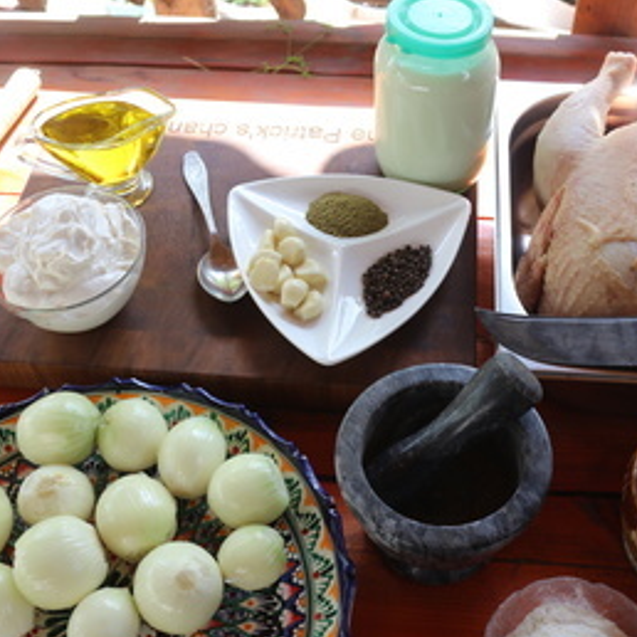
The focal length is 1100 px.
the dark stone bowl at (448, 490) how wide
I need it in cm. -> 14.4 centimeters
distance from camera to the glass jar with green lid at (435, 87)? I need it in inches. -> 36.5 inches
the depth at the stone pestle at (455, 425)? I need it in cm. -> 73.3 centimeters
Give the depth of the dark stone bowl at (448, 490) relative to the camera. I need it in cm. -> 80.2 centimeters
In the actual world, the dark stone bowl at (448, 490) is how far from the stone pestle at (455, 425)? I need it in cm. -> 8.6 centimeters
